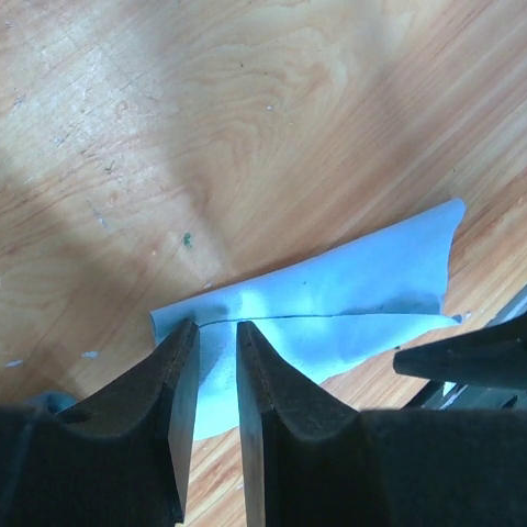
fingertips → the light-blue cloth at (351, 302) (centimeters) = 6.3
